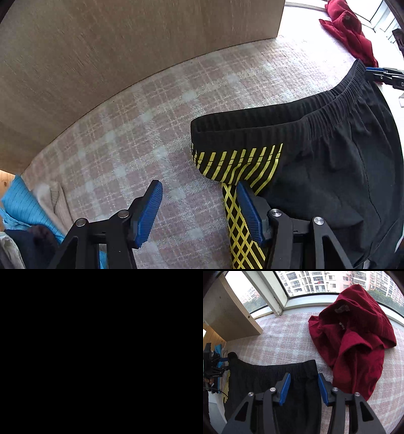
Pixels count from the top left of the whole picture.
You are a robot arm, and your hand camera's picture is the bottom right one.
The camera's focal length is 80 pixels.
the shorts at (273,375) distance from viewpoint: 14.3 centimeters
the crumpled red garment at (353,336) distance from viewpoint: 8.4 centimeters
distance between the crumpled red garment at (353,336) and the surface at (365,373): 5.6 centimeters
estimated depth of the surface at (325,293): 16.9 centimeters
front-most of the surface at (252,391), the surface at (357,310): the surface at (357,310)
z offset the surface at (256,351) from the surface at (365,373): 10.7 centimeters
